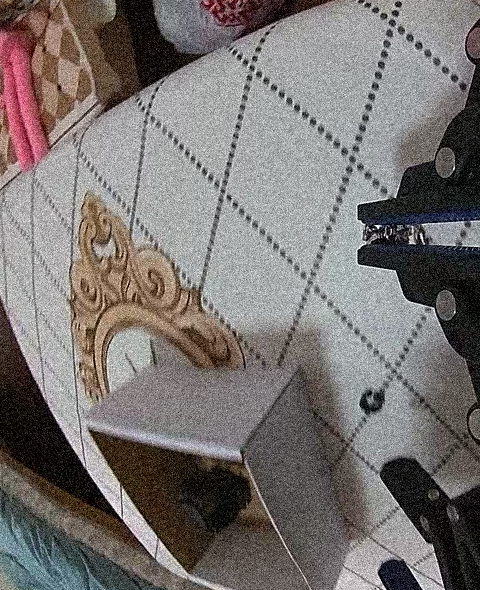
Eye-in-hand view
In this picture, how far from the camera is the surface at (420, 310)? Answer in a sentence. Seen from the camera, the surface at (420, 310) lies at a depth of 165 mm.
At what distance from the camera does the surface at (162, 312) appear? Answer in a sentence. The surface at (162, 312) sits 245 mm from the camera.
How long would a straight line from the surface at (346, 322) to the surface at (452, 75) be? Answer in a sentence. The surface at (452, 75) lies at a distance from the surface at (346, 322) of about 124 mm.
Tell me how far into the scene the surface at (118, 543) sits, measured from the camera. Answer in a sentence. Measured from the camera, the surface at (118, 543) is 677 mm away.
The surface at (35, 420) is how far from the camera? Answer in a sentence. Seen from the camera, the surface at (35, 420) lies at a depth of 1671 mm.
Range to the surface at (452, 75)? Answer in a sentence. The range from the camera to the surface at (452, 75) is 118 mm.
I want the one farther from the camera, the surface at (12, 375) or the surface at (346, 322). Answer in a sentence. Checking the surface at (12, 375) against the surface at (346, 322), the farther from the camera turns out to be the surface at (12, 375).
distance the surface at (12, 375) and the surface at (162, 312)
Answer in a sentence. Measured in 3D, the distance from the surface at (12, 375) to the surface at (162, 312) is 1773 mm.
